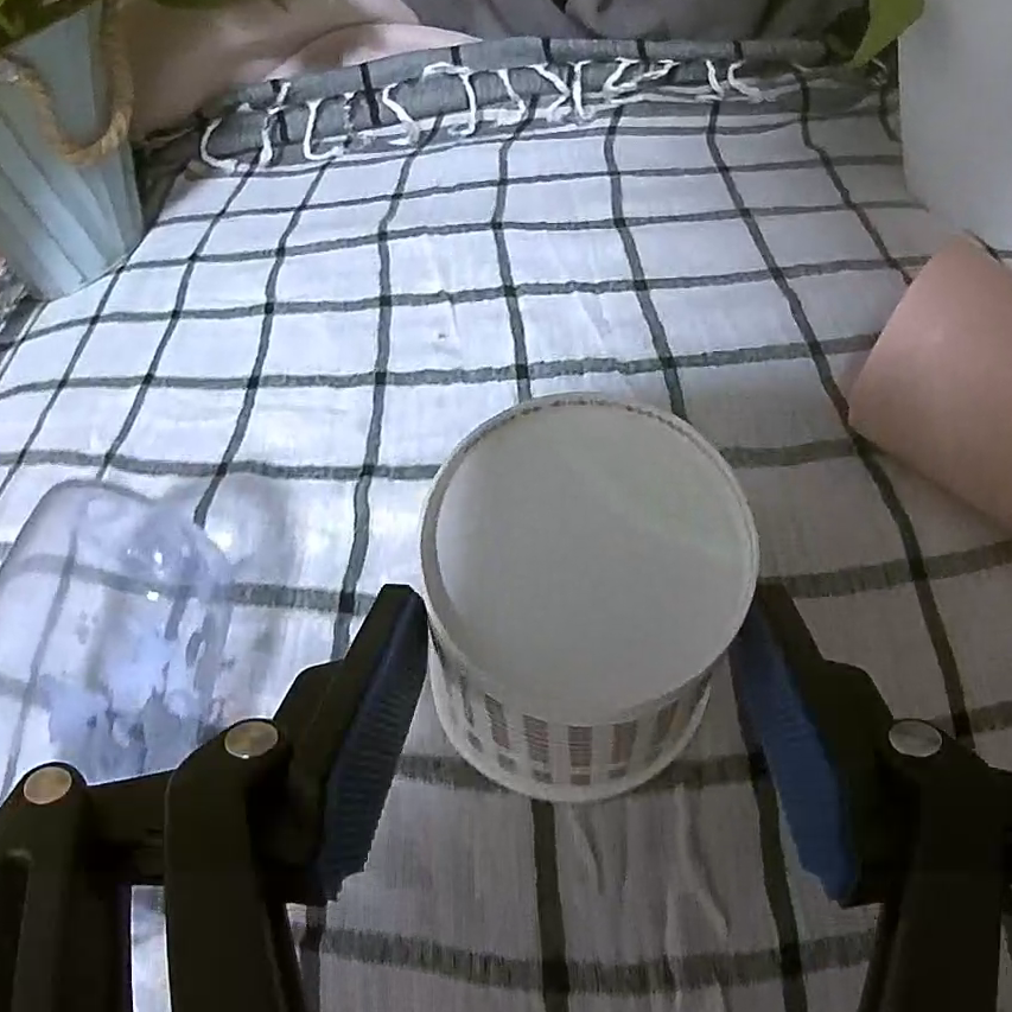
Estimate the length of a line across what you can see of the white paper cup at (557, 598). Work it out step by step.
True span ≈ 4.5 cm
Endpoints: (428, 607), (753, 585)
Span in pixels = √((753 - 428)² + (607 - 585)²) = 326 px
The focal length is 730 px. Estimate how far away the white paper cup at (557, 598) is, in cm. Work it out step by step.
Depth = focal length × true span / span in pixels = 730 × 4.5 / 326 = 10.1 cm
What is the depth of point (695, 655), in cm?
9.3
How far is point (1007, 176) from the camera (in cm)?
30.1
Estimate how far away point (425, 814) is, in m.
0.161
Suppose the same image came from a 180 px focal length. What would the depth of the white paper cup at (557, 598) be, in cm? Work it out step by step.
Depth = focal length × true span / span in pixels = 180 × 4.5 / 326 = 2.5 cm
